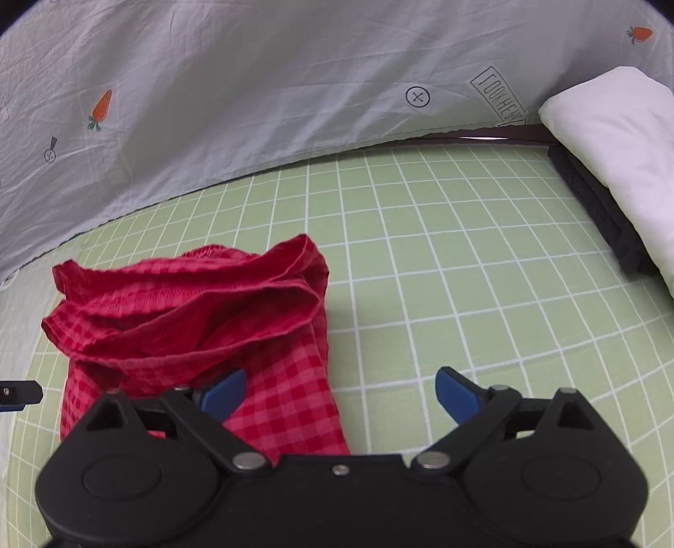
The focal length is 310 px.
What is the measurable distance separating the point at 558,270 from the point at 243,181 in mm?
390

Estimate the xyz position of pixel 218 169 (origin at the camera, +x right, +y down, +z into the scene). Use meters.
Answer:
(-0.173, -0.172, 0.393)

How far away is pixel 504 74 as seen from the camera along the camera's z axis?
282mm

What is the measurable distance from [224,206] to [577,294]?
39.8 centimetres

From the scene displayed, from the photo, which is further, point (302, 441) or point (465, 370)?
point (465, 370)

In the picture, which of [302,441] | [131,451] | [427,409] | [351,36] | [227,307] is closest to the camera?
[131,451]

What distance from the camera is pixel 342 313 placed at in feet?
0.80

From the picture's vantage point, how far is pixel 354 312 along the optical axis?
24.2 centimetres

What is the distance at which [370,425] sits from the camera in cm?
18.6

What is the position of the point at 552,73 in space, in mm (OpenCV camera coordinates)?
(286, -297, 275)

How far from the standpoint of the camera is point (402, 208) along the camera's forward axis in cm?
31.5

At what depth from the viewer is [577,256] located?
248 millimetres

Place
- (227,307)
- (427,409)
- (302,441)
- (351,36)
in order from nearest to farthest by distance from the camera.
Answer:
(302,441) < (227,307) < (427,409) < (351,36)

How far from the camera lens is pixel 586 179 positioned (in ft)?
0.90

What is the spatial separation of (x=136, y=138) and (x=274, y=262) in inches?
14.55

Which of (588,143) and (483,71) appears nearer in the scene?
(588,143)

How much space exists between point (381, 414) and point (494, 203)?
10.03 inches

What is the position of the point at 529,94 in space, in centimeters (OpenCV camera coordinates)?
(25.2, -26.7, 30.4)

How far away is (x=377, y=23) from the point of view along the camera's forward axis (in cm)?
26.5

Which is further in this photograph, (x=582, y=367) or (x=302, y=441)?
(x=582, y=367)

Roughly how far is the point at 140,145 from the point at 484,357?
1.619ft

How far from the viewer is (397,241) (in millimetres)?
285

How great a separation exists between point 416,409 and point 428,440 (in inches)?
0.90
